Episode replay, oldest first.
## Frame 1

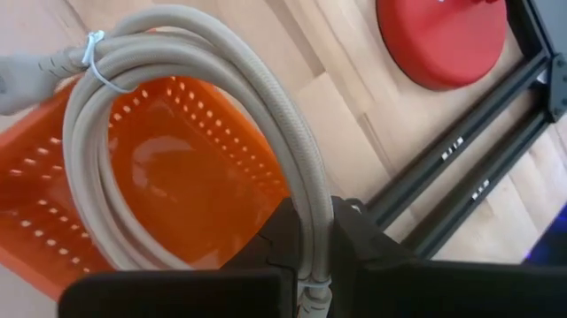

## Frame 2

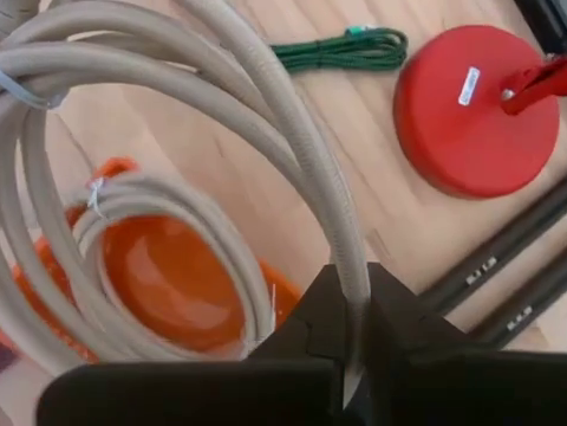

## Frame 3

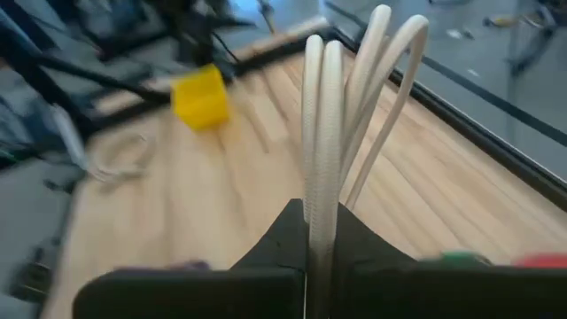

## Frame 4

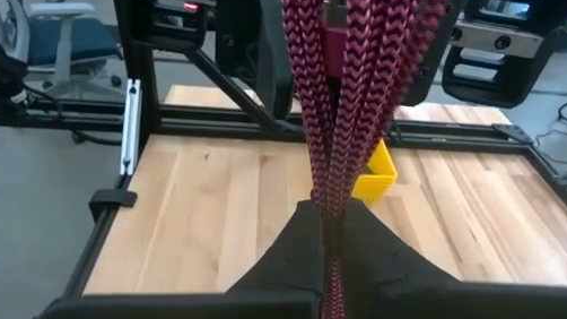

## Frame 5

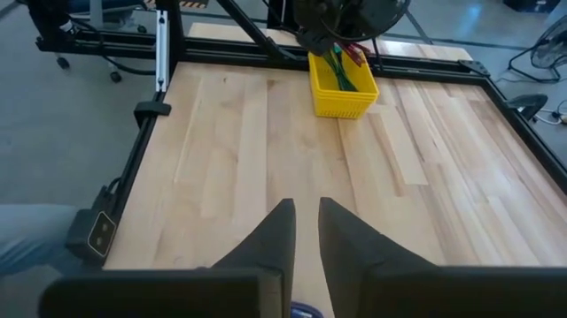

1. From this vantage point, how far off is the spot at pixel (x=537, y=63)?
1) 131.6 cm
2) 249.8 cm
2)
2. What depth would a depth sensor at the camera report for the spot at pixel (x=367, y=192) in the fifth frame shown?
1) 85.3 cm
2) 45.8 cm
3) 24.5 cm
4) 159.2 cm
2)
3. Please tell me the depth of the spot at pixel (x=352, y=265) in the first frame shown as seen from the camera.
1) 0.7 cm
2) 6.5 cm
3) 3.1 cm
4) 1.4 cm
2)
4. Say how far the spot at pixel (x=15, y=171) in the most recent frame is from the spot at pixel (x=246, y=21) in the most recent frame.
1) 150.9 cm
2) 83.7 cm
1)
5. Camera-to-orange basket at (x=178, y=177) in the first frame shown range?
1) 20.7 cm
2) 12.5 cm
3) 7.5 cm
1)
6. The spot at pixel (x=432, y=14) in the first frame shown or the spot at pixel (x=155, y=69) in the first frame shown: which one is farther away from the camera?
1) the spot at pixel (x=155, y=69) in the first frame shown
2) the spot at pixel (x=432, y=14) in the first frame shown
2)
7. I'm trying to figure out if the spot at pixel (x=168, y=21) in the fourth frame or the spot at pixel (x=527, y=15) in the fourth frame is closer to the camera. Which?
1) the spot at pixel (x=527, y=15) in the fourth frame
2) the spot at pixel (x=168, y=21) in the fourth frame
1)
